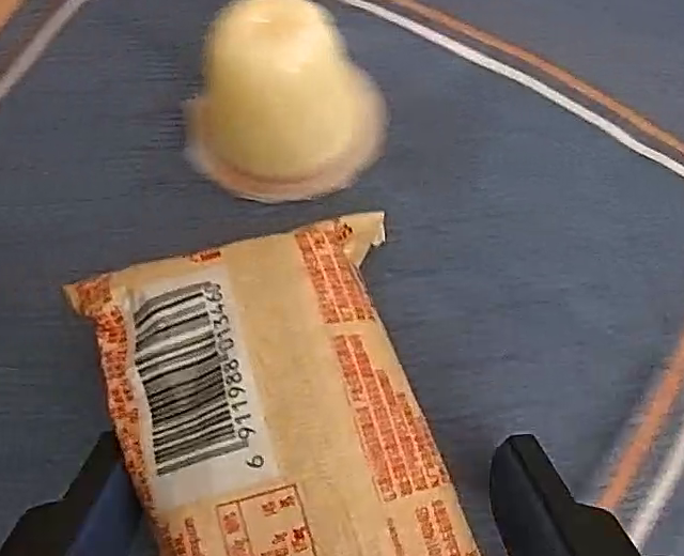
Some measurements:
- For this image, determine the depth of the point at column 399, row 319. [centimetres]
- 13.8 cm, roughly.
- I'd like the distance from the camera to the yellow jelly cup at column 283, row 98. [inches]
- Estimated at 5.3 in.
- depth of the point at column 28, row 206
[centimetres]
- Roughly 15.2 cm.
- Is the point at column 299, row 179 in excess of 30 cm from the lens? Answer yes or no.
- No
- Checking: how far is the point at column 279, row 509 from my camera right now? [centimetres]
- Depth: 9.3 cm.
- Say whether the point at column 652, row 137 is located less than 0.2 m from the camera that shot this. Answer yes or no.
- Yes
